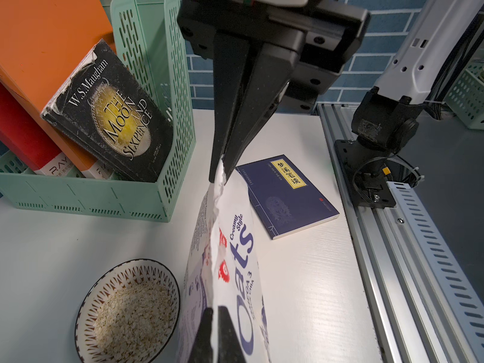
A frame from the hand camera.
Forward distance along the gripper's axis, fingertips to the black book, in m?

0.243 meters

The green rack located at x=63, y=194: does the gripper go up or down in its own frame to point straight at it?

Down

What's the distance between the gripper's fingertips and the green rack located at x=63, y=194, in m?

0.368 meters

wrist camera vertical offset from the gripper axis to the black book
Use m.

0.059 meters up

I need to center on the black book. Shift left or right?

Left

